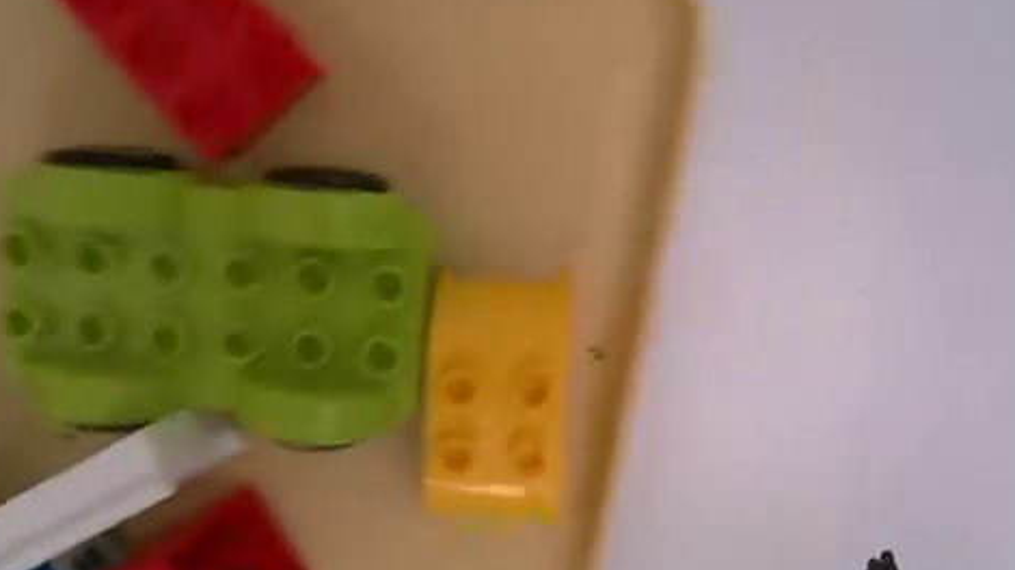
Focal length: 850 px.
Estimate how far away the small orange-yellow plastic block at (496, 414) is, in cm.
20.1
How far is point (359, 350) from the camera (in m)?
0.185
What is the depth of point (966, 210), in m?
0.208
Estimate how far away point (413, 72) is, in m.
0.197
